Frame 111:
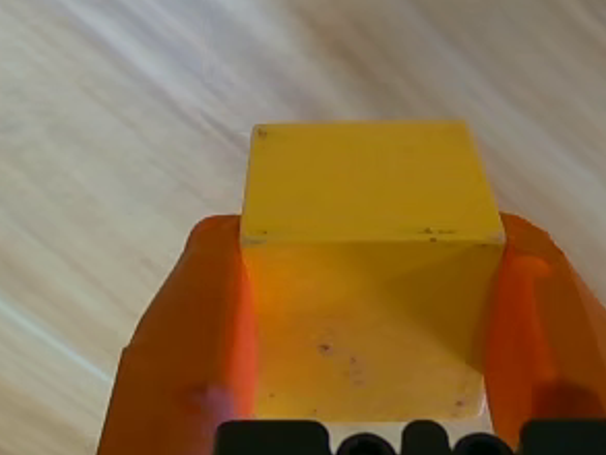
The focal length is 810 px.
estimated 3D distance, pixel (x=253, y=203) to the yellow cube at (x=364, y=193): 1.9 centimetres
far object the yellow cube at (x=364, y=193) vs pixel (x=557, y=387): The yellow cube at (x=364, y=193)
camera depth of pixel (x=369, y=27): 22.7 centimetres
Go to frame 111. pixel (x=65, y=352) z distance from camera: 28.0 centimetres
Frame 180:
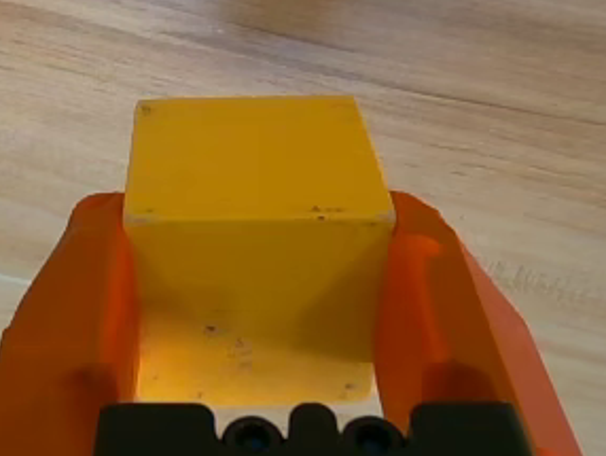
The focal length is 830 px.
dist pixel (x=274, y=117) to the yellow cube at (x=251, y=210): 2.7 centimetres
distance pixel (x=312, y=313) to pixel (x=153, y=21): 10.7 centimetres
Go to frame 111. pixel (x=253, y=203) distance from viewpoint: 13.6 centimetres
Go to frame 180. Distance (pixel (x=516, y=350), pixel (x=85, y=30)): 15.0 centimetres
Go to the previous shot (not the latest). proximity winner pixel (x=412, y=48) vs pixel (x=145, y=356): Pixel (x=145, y=356)
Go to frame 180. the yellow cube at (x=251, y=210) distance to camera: 12.8 centimetres
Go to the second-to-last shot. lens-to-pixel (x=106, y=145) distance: 24.5 centimetres
